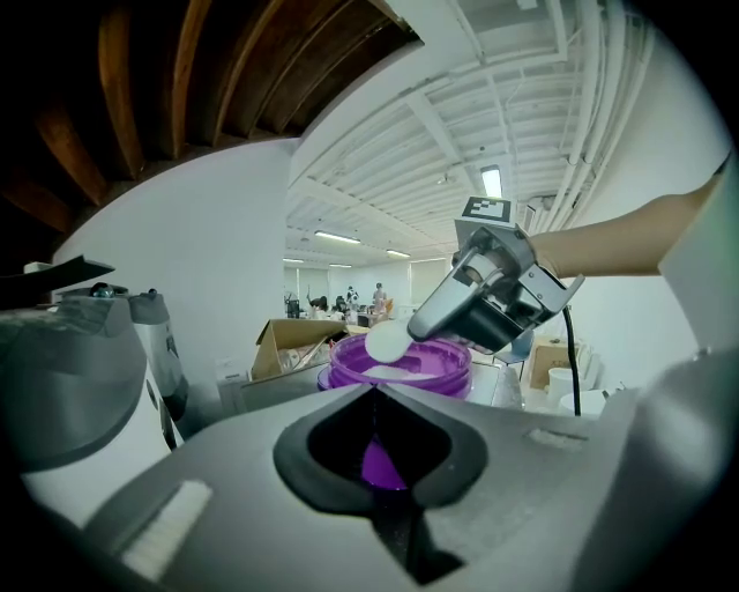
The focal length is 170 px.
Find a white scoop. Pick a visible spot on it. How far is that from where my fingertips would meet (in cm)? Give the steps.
Where the fingertips would meet: at (382, 378), depth ≈ 11.0 cm
White scoop: at (389, 339), depth ≈ 17.5 cm
Ahead = object depth - fingertip depth = 17.5 - 11.0 = 6.5 cm
Right of the fingertips ≈ 1.1 cm
Down from the fingertips ≈ -1.1 cm
Distance = √(ahead² + right² + down²) = √(6.5² + 1.1² + (-1.1)²) = 6.7 cm
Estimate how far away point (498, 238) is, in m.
0.137
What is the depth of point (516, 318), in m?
0.146
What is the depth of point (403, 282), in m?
4.824
